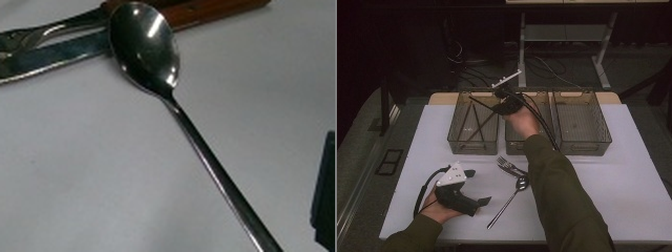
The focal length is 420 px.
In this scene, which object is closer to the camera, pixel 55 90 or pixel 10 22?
pixel 55 90

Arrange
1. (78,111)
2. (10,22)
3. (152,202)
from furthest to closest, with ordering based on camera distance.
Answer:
(10,22) > (78,111) > (152,202)

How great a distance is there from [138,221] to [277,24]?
16.3 centimetres

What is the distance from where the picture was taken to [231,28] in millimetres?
257

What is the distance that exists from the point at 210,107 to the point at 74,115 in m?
0.066

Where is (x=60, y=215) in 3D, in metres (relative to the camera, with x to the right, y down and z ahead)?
(-0.040, 0.034, 0.154)

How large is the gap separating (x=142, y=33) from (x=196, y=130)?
0.182ft

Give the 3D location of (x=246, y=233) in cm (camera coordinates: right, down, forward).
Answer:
(2.9, 4.1, 17.1)

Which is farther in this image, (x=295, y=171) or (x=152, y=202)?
(x=295, y=171)

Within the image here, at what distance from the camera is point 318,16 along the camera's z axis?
0.285 m

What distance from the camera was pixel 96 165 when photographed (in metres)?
0.173

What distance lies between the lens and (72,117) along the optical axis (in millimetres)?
186

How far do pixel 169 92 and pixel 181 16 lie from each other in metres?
0.054

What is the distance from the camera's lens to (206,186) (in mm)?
180

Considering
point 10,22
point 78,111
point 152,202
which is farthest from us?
point 10,22

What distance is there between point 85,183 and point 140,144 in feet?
0.105

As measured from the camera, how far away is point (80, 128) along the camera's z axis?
0.183m

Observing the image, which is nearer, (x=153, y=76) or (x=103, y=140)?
(x=103, y=140)

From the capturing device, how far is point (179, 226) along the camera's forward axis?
165mm

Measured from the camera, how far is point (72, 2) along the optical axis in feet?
0.788

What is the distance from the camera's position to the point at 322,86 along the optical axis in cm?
24.0

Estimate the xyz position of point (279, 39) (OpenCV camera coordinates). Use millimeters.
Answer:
(62, -50, 260)
